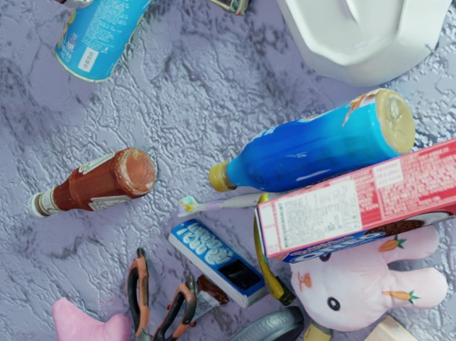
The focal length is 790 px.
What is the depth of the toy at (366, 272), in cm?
76.9
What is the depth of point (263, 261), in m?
0.80
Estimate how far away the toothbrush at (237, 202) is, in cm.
84.6
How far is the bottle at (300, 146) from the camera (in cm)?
75.8
